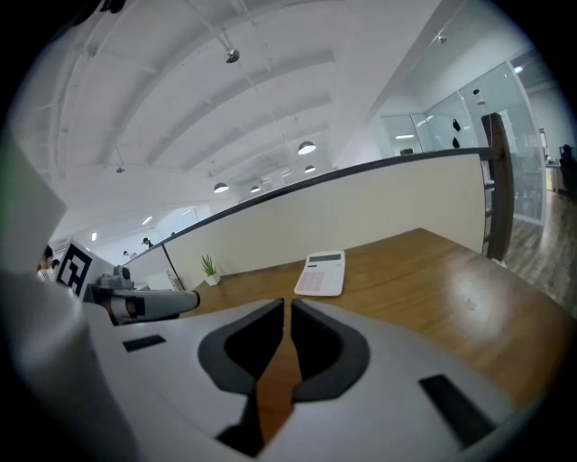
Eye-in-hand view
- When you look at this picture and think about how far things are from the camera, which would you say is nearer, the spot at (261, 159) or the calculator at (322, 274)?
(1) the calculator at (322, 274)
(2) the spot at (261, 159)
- 1
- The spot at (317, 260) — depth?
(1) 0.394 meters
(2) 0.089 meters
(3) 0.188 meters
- 1
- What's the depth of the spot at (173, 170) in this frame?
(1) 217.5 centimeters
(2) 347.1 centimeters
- 2
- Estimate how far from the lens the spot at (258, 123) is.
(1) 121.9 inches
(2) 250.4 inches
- 1
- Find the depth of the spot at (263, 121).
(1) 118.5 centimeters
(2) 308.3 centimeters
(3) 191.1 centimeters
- 2
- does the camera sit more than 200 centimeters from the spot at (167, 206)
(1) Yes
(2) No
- 1
